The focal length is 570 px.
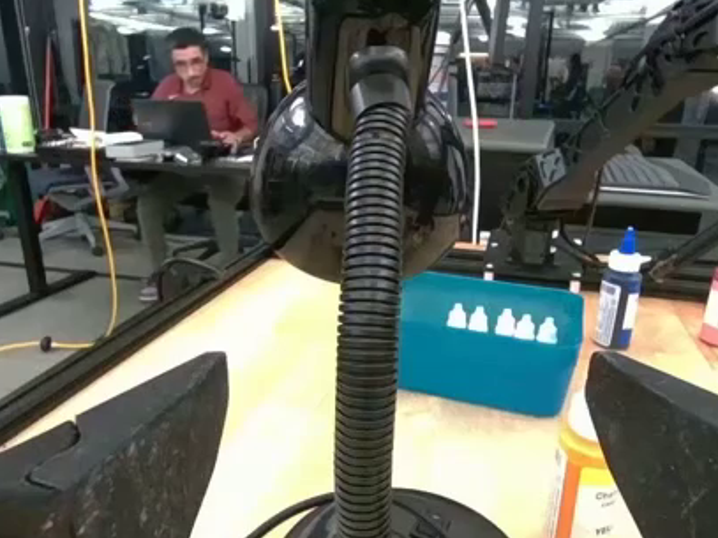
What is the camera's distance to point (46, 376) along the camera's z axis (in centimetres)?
44.4

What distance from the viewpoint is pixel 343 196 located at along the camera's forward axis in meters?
0.277

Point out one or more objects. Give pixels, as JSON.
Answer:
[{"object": "person", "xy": [196, 87]}]

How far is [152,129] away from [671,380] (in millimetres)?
2386

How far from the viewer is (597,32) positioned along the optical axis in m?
3.061

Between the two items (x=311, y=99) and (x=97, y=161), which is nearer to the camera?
(x=311, y=99)

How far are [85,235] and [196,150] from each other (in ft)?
5.667

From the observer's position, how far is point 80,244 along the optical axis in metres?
3.618

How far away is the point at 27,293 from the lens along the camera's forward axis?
291.4 centimetres

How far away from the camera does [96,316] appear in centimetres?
270.6

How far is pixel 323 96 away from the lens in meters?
0.240

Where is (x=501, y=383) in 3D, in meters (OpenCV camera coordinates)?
(0.111, 0.089, 0.443)

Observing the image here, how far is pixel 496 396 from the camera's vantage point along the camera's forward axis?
44.9cm

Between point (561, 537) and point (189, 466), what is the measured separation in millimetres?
279

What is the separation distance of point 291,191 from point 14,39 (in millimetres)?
4316

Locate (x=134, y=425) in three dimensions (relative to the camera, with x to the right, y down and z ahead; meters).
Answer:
(-0.029, 0.020, 0.072)

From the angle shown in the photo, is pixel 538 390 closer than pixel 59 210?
Yes

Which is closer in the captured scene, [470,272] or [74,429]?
[74,429]
